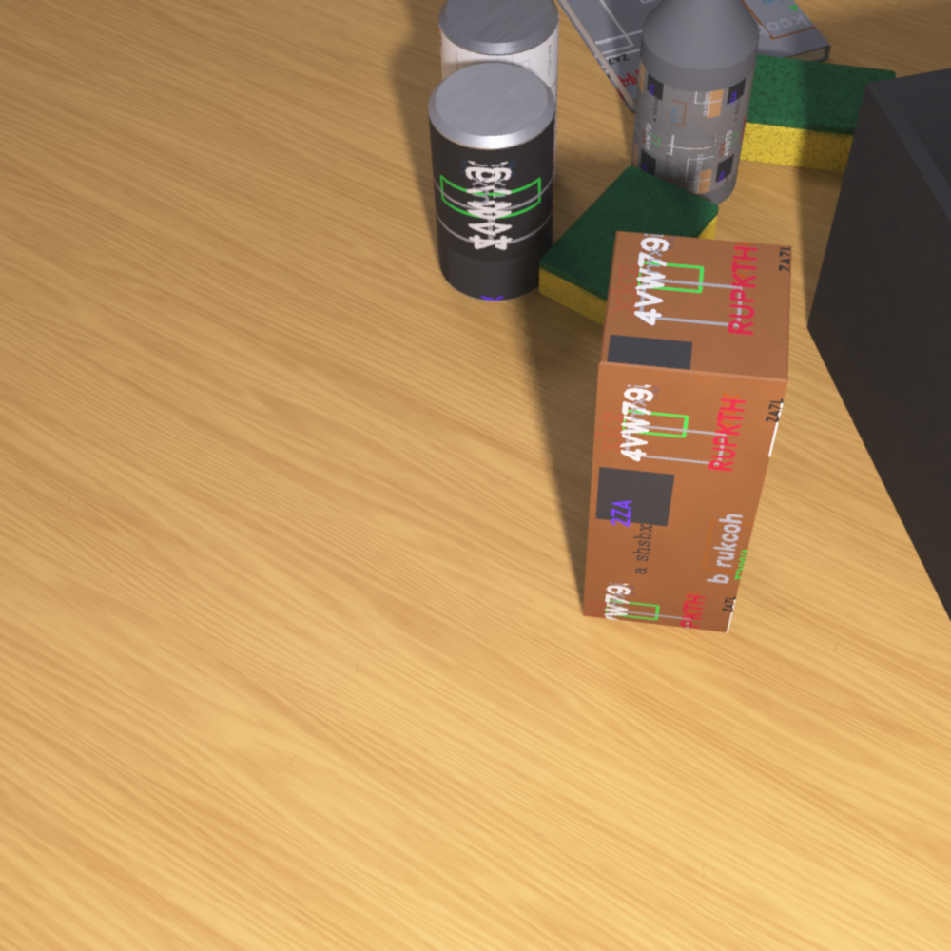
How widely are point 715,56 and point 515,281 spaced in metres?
0.161

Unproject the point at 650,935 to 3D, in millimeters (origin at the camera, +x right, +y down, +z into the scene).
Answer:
(74, 195, 590)

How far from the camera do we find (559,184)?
2.808 ft

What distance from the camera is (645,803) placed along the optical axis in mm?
624

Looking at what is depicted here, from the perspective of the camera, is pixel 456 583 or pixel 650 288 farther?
pixel 456 583

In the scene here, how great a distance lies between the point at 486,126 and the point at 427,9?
11.59 inches

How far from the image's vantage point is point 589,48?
929 mm

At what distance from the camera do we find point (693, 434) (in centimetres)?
54.9

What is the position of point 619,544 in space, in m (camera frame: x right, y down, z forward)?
(0.064, 0.031, 0.622)

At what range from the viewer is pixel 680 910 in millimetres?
595

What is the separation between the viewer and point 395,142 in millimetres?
883

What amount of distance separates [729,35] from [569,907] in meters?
0.458

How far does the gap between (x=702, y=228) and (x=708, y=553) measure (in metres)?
0.250

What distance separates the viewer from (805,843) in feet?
2.004

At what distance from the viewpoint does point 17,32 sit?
0.959 m

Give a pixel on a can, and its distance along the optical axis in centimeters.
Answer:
[493,179], 72.0 centimeters

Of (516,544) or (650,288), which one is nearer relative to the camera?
(650,288)

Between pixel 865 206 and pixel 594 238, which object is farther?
pixel 594 238

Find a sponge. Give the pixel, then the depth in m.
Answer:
[805, 111], 0.833 m
